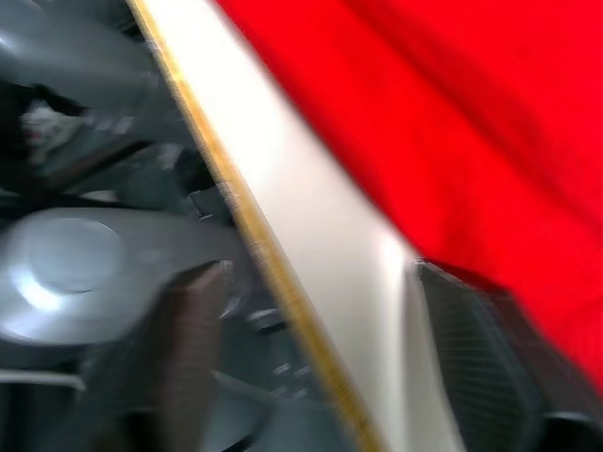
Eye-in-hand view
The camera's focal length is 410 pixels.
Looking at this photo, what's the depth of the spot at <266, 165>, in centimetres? 13.1 cm
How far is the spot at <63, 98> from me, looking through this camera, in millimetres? 360 mm
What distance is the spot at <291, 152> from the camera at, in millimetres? 130 mm
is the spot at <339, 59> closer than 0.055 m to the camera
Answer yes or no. no
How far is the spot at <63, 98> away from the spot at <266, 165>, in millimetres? 317 mm
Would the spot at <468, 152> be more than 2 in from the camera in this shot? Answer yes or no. yes
